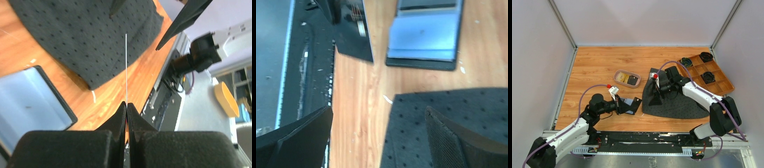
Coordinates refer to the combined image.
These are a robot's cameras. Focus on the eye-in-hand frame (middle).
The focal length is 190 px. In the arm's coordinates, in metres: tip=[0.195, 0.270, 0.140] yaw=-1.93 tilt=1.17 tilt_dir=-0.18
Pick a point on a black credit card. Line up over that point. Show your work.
Black credit card: at (353, 33)
Where the gripper would land: (413, 122)
Gap right in the picture ≈ -0.020 m
Gap up in the picture ≈ 0.068 m
Picture right, in the arm's axes = (cos(yaw), sin(yaw)) = (cos(-1.93), sin(-1.93)) = (-0.352, -0.936)
Picture up, in the arm's axes = (-sin(yaw), cos(yaw)) = (0.936, -0.352)
Move = gap right × picture right + gap up × picture up = -0.020 × (-0.352, -0.936) + 0.068 × (0.936, -0.352) = (0.071, -0.005) m
New position = tip + move = (0.195, 0.270) + (0.071, -0.005) = (0.266, 0.265) m
Length of the move = √(0.071² + (-0.005)²) = 0.071 m
Lined up before moving (within 0.02 m)? 0.071 ≥ 0.02, so no
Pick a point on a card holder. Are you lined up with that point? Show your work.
Card holder: at (424, 29)
Where the gripper would land: (413, 122)
Gap right in the picture ≈ 0.023 m
Gap up in the picture ≈ 0.128 m
Picture right, in the arm's axes = (cos(yaw), sin(yaw)) = (cos(-1.93), sin(-1.93)) = (-0.352, -0.936)
Picture up, in the arm's axes = (-sin(yaw), cos(yaw)) = (0.936, -0.352)
Move = gap right × picture right + gap up × picture up = 0.023 × (-0.352, -0.936) + 0.128 × (0.936, -0.352) = (0.112, -0.067) m
New position = tip + move = (0.195, 0.270) + (0.112, -0.067) = (0.307, 0.203) m
Length of the move = √(0.112² + (-0.067)²) = 0.131 m
Lined up (within 0.02 m)? 0.131 ≥ 0.02, so no
